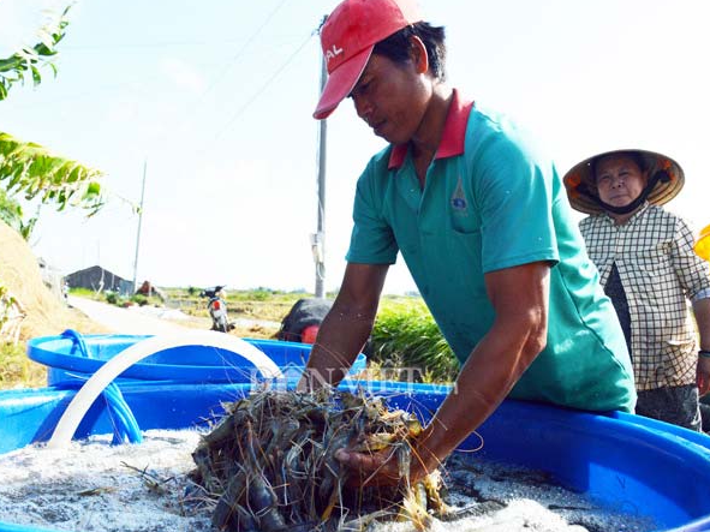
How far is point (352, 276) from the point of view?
2.28m

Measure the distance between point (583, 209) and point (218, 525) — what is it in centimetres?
289

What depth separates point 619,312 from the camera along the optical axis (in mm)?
3534

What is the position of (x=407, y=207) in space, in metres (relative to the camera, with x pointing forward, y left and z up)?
(2.05, -0.15, 0.17)

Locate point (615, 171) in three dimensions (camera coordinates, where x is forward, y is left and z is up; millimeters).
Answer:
(3539, -1306, 476)

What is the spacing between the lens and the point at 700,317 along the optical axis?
11.1 feet

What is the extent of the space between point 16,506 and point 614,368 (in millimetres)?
1588

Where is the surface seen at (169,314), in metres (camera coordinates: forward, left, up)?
(28.76, 7.52, -1.95)

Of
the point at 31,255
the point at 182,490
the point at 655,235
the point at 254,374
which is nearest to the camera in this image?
the point at 182,490

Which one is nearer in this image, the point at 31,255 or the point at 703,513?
the point at 703,513

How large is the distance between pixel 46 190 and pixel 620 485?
5.98m

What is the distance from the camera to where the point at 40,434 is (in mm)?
2316

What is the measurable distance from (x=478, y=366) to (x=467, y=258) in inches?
18.1

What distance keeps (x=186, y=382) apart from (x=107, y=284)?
62.3m

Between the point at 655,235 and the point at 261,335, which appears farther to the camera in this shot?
the point at 261,335

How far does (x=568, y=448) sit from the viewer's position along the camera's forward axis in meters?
2.03

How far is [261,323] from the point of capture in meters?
20.2

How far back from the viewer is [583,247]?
1972 millimetres

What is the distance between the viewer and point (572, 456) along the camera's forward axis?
2018 millimetres

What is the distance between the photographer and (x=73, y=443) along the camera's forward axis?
2.30 metres

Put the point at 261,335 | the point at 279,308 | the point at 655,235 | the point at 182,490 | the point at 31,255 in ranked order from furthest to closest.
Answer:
the point at 279,308, the point at 261,335, the point at 31,255, the point at 655,235, the point at 182,490

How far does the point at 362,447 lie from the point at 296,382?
0.55 metres

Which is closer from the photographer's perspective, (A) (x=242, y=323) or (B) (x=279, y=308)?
(A) (x=242, y=323)
